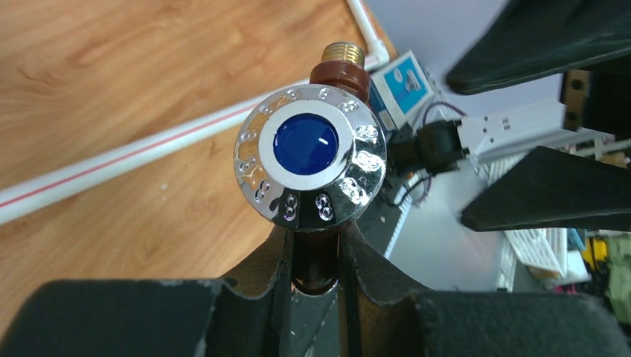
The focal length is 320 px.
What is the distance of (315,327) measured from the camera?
0.440m

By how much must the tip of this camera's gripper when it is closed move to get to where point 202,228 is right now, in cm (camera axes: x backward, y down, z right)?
(-22.4, 3.7, -13.7)

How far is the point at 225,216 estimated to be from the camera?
39.4cm

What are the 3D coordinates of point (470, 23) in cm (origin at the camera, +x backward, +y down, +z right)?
(-68.1, -33.9, 31.9)

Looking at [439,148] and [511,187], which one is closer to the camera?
[511,187]

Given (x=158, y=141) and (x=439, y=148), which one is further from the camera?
(x=439, y=148)

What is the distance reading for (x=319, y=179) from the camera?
87mm

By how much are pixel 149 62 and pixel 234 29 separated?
13.9 centimetres

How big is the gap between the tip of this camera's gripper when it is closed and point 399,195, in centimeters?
49.0

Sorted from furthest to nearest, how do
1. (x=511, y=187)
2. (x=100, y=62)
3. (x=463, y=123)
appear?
1. (x=463, y=123)
2. (x=100, y=62)
3. (x=511, y=187)

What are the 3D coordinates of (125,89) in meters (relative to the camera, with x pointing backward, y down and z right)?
(-0.350, -0.101, -0.215)

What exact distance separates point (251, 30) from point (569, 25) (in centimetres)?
44.8

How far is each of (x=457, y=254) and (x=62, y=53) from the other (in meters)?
0.760

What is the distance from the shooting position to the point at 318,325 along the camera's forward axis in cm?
44.3

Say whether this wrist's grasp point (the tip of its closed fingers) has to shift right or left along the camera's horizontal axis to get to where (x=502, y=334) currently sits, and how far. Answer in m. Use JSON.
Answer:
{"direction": "right", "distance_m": 0.019}

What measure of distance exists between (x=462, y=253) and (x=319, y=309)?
44.4 centimetres

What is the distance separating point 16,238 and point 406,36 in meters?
0.784

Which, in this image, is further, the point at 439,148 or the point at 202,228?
the point at 439,148

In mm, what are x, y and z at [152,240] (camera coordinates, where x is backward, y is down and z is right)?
(-337, 62, -178)

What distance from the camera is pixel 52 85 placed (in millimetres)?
308

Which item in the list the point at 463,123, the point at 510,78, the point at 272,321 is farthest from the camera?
the point at 463,123

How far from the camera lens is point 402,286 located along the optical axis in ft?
0.242

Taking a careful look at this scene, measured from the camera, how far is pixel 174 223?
355 mm

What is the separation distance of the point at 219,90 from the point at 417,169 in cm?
36.9

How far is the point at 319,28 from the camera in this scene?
1.897 feet

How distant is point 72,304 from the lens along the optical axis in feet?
0.107

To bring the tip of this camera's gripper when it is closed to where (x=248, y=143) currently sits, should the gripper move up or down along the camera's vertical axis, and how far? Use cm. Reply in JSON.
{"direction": "up", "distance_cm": 2.9}
